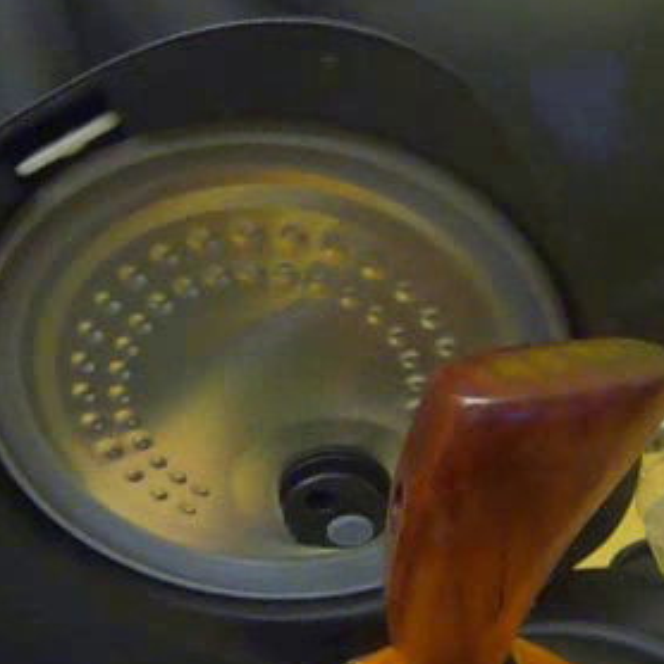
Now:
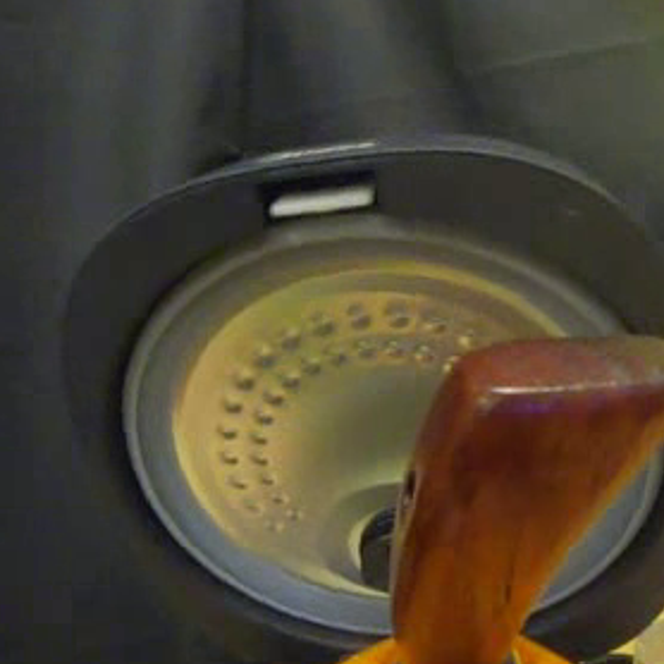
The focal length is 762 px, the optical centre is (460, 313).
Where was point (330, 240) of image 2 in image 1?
[100, 180]
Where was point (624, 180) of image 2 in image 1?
[484, 56]
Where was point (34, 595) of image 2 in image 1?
[72, 641]
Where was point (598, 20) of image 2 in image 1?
out of view
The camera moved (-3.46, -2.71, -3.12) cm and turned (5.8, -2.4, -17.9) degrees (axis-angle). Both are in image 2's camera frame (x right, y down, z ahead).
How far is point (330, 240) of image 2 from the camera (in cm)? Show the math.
Same point in image 1: (100, 180)
Lens distortion: too large to triangulate
Estimated depth: about 20.7 cm
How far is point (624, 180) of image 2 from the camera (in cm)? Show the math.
Same point in image 1: (484, 56)
Lens distortion: too large to triangulate
Estimated depth: about 64.7 cm
